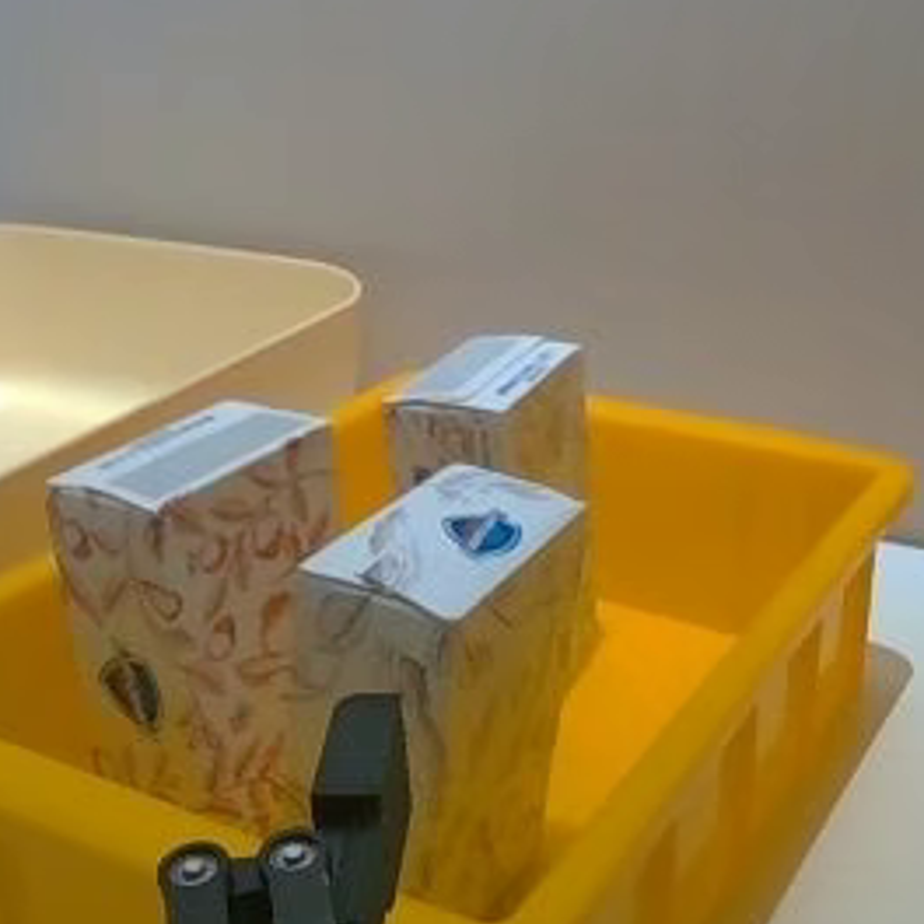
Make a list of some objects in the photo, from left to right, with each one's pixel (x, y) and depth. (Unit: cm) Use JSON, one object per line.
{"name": "small patterned box", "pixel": [180, 551], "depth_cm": 30.1}
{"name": "small patterned box", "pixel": [463, 596], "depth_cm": 26.1}
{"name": "small patterned box", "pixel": [505, 404], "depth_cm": 35.4}

